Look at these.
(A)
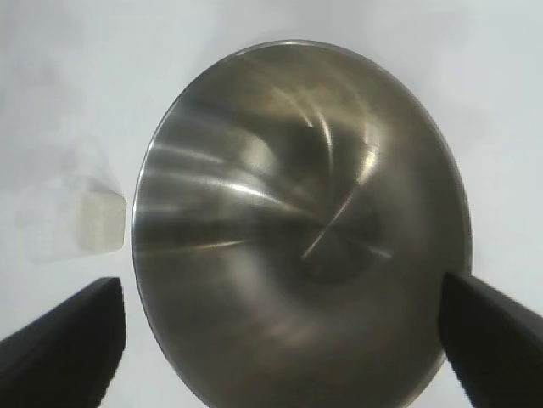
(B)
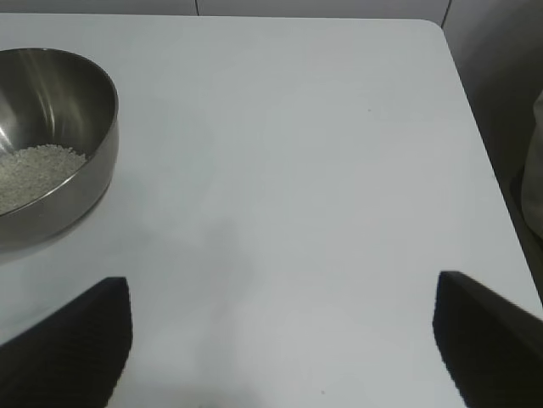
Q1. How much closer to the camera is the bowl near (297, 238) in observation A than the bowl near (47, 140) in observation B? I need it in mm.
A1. 148 millimeters

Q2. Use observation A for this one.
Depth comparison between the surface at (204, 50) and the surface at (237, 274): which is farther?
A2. the surface at (204, 50)

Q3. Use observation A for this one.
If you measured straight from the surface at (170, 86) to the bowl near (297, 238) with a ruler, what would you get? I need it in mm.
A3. 204 millimeters

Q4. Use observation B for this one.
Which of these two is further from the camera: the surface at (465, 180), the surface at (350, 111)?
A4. the surface at (350, 111)

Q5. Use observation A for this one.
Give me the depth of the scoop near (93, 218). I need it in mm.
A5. 444 millimeters

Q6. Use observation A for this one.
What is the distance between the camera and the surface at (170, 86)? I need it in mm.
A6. 416 millimeters

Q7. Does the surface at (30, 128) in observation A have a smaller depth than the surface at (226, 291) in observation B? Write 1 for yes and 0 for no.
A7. 0

